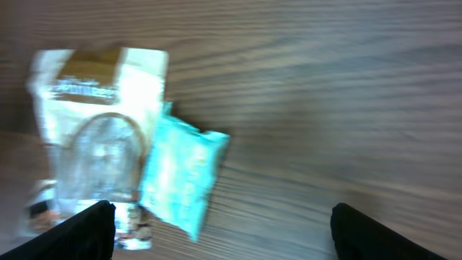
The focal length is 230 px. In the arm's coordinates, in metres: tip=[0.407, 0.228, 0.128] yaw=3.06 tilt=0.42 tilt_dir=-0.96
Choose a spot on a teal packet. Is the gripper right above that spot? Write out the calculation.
Teal packet: pixel (183, 159)
Spot straight below the gripper: (268, 151)
Gap right in the image: about -0.071 m
Gap up in the image: about -0.005 m
Image right, in the arm's axes = (cos(yaw), sin(yaw)) = (cos(3.06), sin(3.06)) = (-0.997, 0.082)
Image up, in the arm's axes = (-sin(yaw), cos(yaw)) = (-0.082, -0.997)
Move = gap right * image right + gap up * image up = -0.071 * (-0.997, 0.082) + (-0.005) * (-0.082, -0.997) = (0.071, -0.001) m
Goal = tip + move = (0.407, 0.228) + (0.071, -0.001) = (0.478, 0.227) m
Length of the move = sqrt(0.071^2 + (-0.001)^2) = 0.071 m
Lined up (within 0.02 m)? 0.071 >= 0.02, so no
